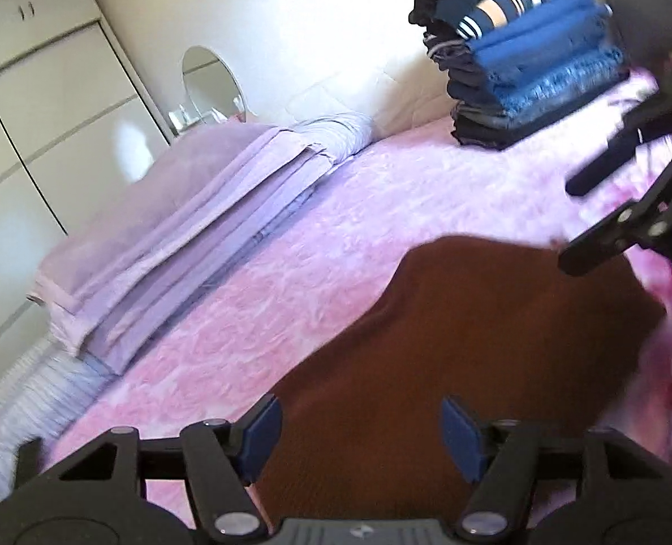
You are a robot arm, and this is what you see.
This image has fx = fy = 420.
From the camera's viewpoint, the farther of the spot at pixel [541, 345] and the spot at pixel [250, 515] is the spot at pixel [541, 345].
In this image, the depth of the spot at pixel [31, 128] is roughly 1.764 m.
The camera is separated from the spot at pixel [582, 48] by 0.649 m.
When the spot at pixel [514, 458] and the spot at pixel [283, 140] are compared by camera distance, the farther is the spot at pixel [283, 140].
As the crow flies, the spot at pixel [283, 140] to the spot at pixel [541, 345] is 0.917 m.
The distance between the lens and the spot at pixel [364, 453] is 0.238 m.
Taking depth into account, the spot at pixel [250, 515] and the spot at pixel [514, 458] are 0.054 m apart.
